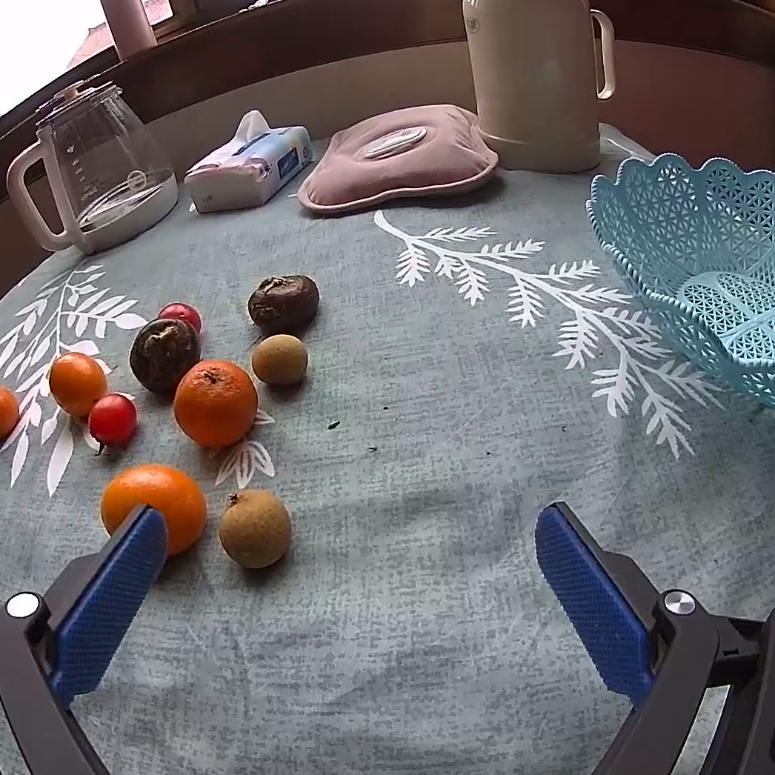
In reality, the brown longan near column 256, row 529 is 26 millimeters wide.
Between the tissue pack near column 249, row 170 and the brown longan near column 256, row 529, the one that lies farther from the camera is the tissue pack.
From the camera's viewpoint, the closer of the teal leaf-print cloth near column 427, row 414 and the cream thermos near column 534, row 51 is the teal leaf-print cloth.
